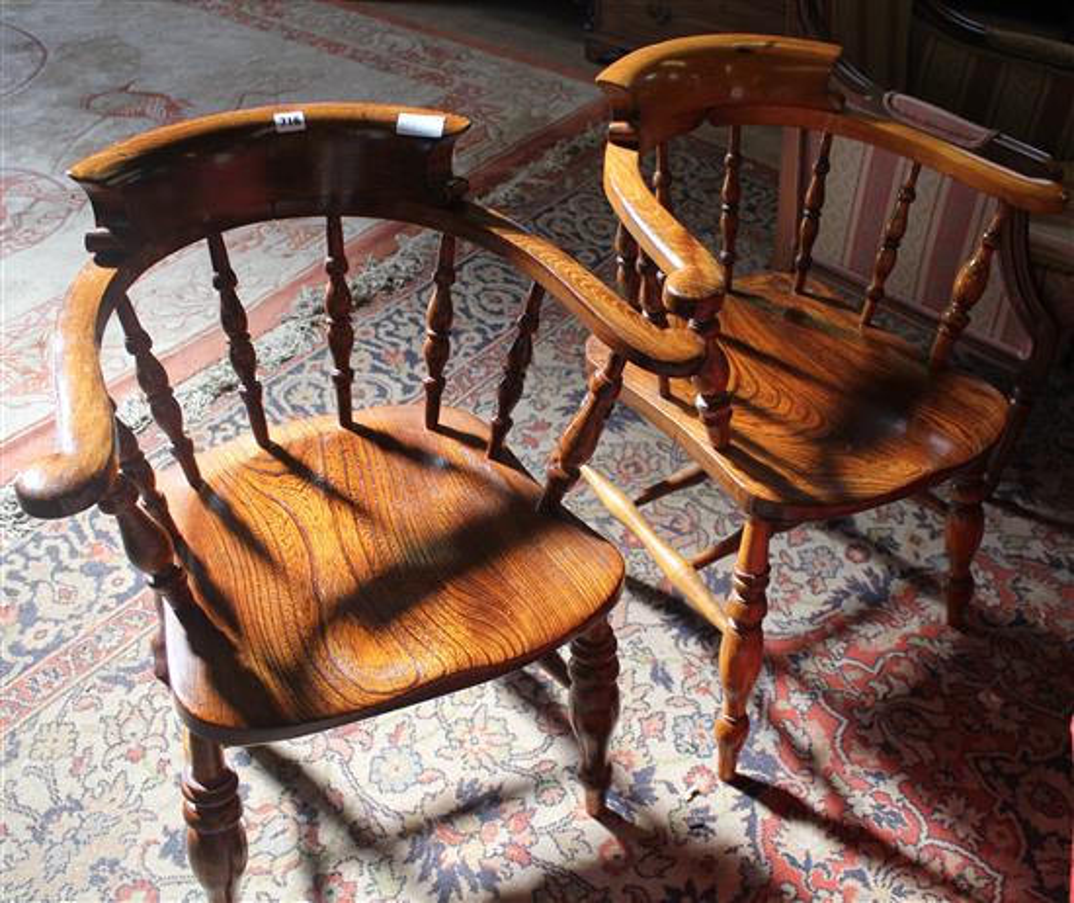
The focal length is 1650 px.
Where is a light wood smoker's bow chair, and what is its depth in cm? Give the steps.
Location: (340, 491)
Edge pixels: (235, 116), (592, 808)
Size in the image = √((592 − 235)² + (808 − 116)²) = 779 px
True size ≈ 77.9 cm
Distance = focal length × true size ÷ size in the image = 1650 × 77.9 ÷ 779 = 165.0 cm
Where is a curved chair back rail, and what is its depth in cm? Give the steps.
Location: (274, 186)
Edge pixels: (69, 292), (690, 333)
Size in the image = √((690 − 69)² + (333 − 292)²) = 622 px
True size ≈ 62.1 cm
Distance = focal length × true size ÷ size in the image = 1650 × 62.1 ÷ 622 = 164.7 cm
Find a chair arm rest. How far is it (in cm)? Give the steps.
Location: (582, 294)
Edge pixels: (454, 208), (696, 370)
Size in the image = √((696 − 454)² + (370 − 208)²) = 291 px
True size ≈ 27.8 cm
Distance = focal length × true size ÷ size in the image = 1650 × 27.8 ÷ 291 = 157.6 cm
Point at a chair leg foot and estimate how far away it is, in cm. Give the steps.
Location: (743, 644)
Edge pixels: (725, 780), (758, 520)
Size in the image = √((758 − 725)² + (780 − 520)²) = 262 px
True size ≈ 29.3 cm
Distance = focal length × true size ÷ size in the image = 1650 × 29.3 ÷ 262 = 184.5 cm
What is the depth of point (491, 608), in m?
1.622
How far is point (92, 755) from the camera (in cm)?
200.5
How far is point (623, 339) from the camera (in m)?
1.536
